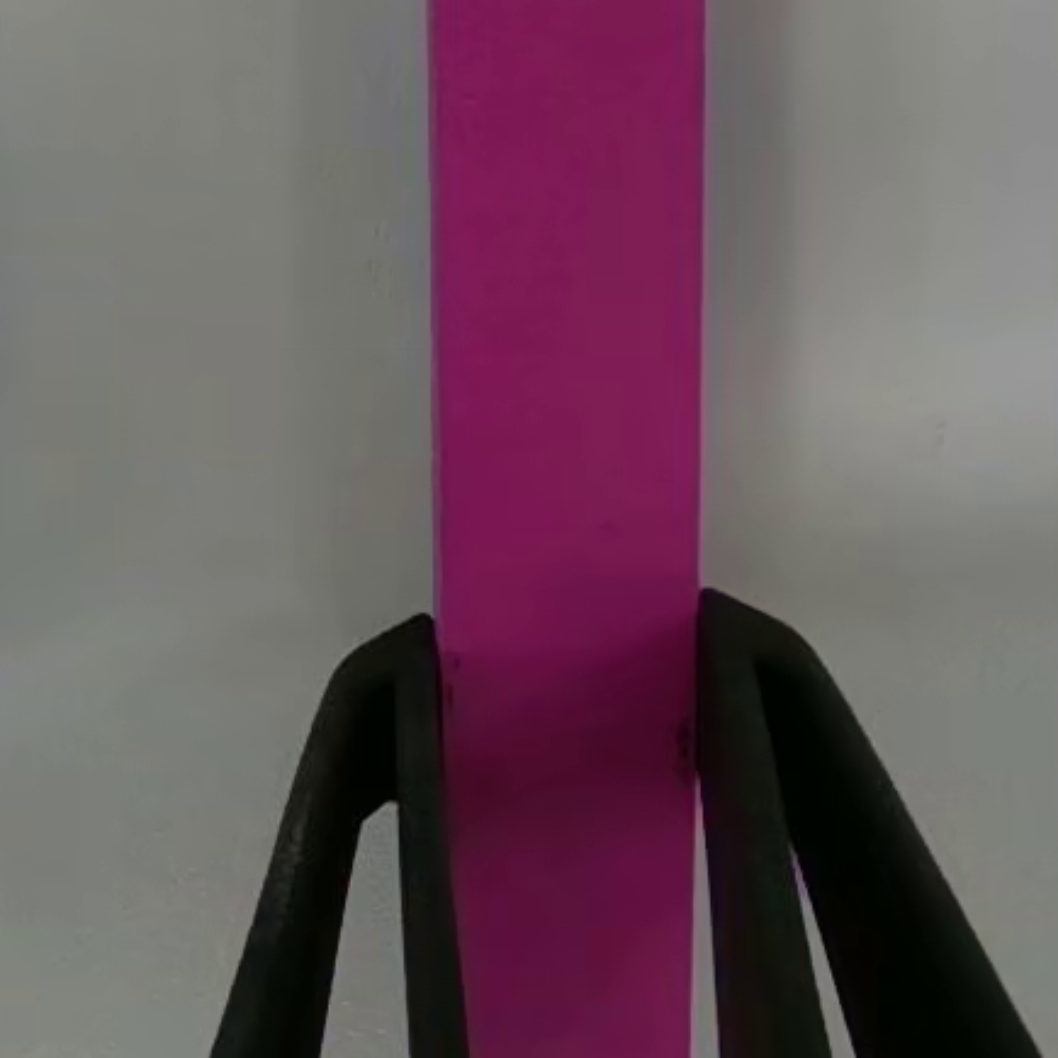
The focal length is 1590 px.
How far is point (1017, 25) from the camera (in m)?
0.125
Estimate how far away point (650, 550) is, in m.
0.117
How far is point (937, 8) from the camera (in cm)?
12.5
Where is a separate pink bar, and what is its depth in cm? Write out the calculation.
Position in the image: (565, 64)
Opposite edges: (441, 632), (694, 632)
Apparent size = 694 − 441 = 253 px
Real size ≈ 1.9 cm
Distance from the camera = focal length × real size ÷ apparent size = 1590 × 1.9 ÷ 253 = 11.9 cm
